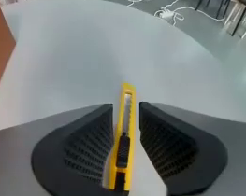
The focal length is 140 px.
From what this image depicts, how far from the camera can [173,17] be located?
52.69 inches

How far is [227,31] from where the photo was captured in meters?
1.348

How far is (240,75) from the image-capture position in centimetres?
104.9

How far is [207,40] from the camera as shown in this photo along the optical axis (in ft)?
3.986

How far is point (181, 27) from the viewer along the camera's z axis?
1.266 metres

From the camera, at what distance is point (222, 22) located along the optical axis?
4.698 feet
